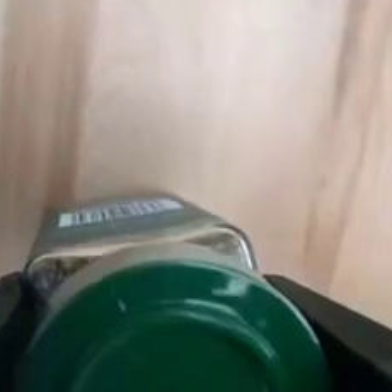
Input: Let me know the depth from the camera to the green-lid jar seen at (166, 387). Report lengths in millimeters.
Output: about 72 millimeters
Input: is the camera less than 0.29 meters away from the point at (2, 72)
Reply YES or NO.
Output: YES
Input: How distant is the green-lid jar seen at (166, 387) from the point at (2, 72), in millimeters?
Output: about 118 millimeters
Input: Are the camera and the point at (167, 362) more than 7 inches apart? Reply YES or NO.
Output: NO
